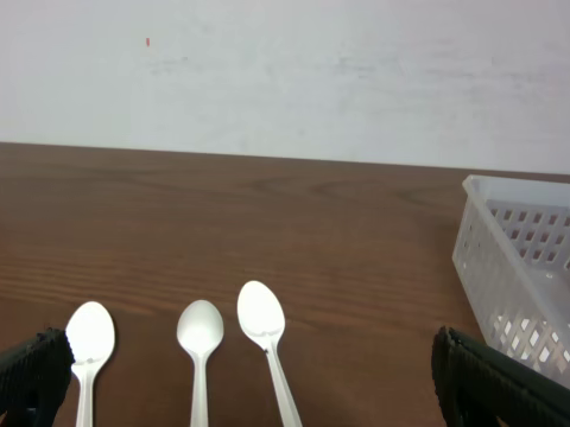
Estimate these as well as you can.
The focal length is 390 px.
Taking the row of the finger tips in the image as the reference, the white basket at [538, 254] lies above it.
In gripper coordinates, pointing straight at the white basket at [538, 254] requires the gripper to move down.
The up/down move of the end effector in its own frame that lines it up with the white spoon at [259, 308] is 14.0 cm down.
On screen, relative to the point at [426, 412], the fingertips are higher.
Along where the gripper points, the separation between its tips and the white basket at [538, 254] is 25.9 cm.
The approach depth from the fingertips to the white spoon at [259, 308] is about 18.3 cm.
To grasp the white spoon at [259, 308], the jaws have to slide right.
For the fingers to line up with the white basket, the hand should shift 29.4 cm right.
